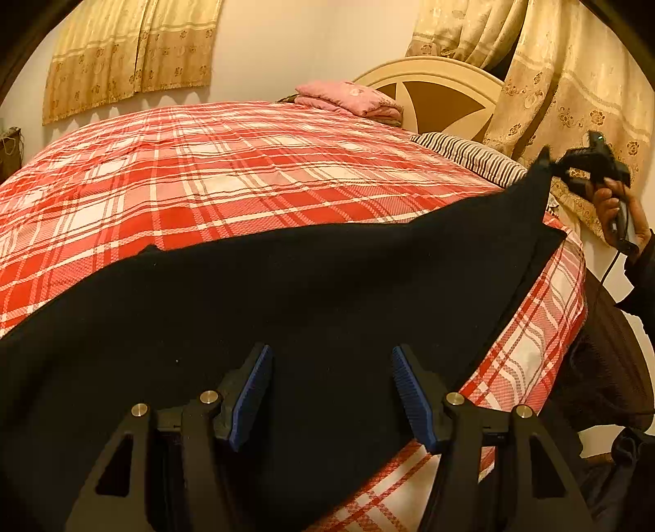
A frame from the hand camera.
i need the depth for the cream headboard at (433, 82)
Use cm.
96.8
i need the depth for the striped pillow at (470, 157)
Use cm.
73.5
i need the depth for the folded pink blanket at (348, 98)
Use cm.
102.3
i need the depth for point (116, 249)
Use cm.
13.7
